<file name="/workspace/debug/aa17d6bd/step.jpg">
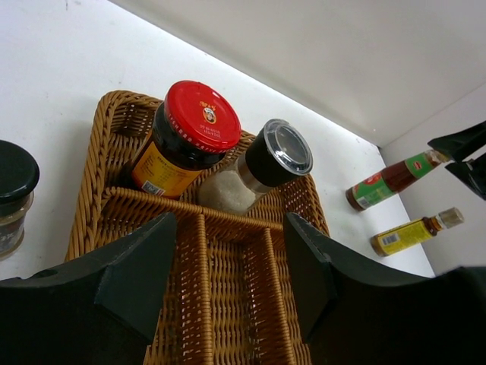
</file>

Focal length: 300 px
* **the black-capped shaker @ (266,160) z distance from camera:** 272 mm.
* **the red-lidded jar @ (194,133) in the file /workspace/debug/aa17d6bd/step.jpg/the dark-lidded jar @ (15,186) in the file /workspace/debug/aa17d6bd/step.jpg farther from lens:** The red-lidded jar.
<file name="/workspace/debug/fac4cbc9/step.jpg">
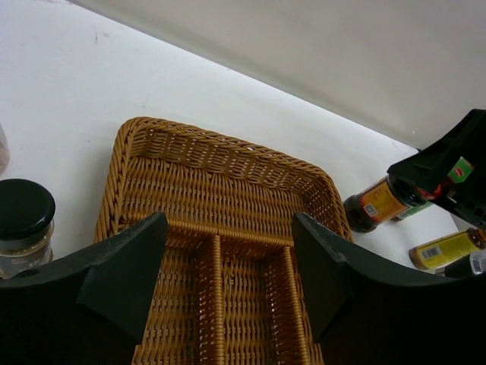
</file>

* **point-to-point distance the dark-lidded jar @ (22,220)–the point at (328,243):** 176 mm.
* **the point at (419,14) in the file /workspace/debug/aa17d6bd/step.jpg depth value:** 563 mm.
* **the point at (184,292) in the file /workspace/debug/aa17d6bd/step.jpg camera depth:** 274 mm.
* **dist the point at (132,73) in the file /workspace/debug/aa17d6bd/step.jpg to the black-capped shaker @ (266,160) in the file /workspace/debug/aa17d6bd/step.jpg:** 258 mm.
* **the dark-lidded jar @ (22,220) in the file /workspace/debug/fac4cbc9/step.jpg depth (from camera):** 175 mm.
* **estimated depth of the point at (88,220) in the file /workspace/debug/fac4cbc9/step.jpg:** 294 mm.
